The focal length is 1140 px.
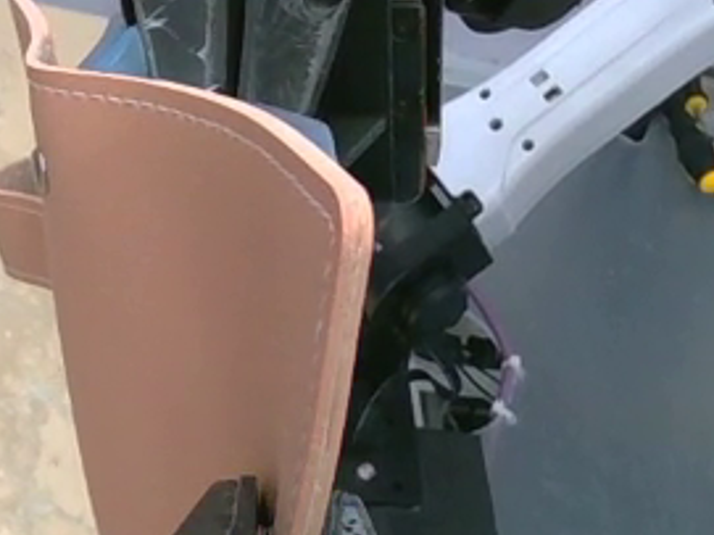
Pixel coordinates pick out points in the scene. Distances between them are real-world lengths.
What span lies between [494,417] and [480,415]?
0.036ft

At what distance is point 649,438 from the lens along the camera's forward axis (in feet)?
2.281

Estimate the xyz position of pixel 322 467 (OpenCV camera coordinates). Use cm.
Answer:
(-0.4, 2.1, 11.6)

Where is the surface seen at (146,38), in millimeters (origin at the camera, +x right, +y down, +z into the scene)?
(-41, -44, 220)

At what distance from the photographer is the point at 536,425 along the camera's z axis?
2.196 feet

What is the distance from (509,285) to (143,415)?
1.912 feet

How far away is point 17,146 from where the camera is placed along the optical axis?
0.674 metres

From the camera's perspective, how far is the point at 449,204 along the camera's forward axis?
532 millimetres

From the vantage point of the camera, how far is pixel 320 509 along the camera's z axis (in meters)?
0.118

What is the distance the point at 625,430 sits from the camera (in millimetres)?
692

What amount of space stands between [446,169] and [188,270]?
0.402m

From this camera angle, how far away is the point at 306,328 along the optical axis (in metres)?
0.116

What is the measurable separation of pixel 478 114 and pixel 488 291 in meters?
0.204

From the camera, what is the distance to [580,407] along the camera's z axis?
0.690m

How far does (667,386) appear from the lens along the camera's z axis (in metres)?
0.729

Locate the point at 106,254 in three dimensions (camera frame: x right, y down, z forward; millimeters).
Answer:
(-35, -2, 159)
